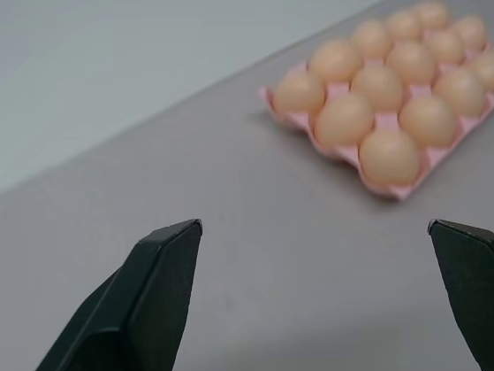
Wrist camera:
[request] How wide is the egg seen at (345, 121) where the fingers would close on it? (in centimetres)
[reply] Approximately 4.1 cm.
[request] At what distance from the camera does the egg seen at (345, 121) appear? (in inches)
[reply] It's roughly 9.1 in from the lens.
